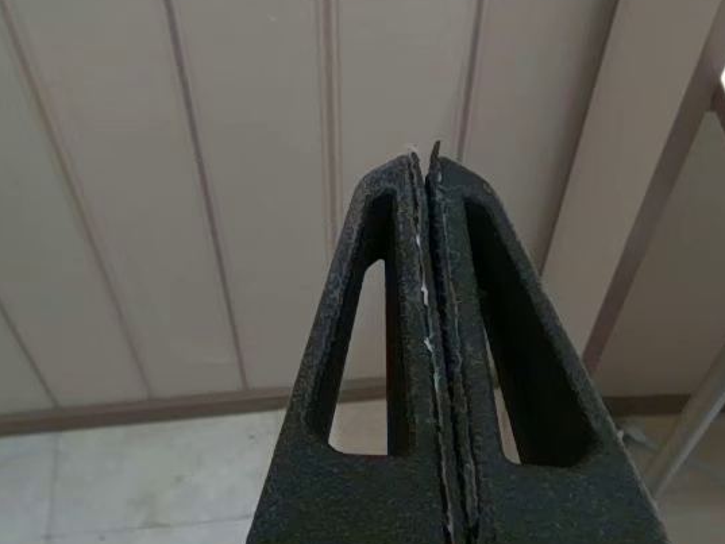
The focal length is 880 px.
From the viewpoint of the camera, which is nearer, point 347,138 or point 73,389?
point 347,138

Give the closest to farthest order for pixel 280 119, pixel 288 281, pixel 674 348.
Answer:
pixel 280 119 → pixel 288 281 → pixel 674 348

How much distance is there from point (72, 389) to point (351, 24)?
0.637m

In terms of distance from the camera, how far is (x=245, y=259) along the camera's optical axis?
36.06 inches

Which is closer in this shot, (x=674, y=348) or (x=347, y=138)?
(x=347, y=138)

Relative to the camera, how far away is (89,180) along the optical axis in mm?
792

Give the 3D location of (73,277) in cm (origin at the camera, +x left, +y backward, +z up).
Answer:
(30.0, -90.6, -0.5)

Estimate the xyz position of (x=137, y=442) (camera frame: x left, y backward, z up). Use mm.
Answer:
(291, -1135, -216)

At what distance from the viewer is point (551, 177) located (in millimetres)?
857

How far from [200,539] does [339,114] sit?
580mm

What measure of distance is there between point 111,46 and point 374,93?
0.718 feet

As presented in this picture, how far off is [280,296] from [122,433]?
330 mm

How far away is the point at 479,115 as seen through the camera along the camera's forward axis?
0.781 metres

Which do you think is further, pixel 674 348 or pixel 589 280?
pixel 674 348

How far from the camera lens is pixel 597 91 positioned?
0.736 meters

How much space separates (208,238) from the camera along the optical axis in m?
0.880

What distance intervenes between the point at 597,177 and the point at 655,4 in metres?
0.198

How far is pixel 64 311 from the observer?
95.5 centimetres

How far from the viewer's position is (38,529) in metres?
1.079

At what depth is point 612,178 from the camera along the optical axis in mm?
703

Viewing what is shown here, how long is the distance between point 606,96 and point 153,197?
41.5 centimetres

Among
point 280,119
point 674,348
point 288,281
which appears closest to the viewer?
point 280,119

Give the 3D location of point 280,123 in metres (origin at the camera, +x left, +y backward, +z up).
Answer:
(0.073, -0.760, 0.129)
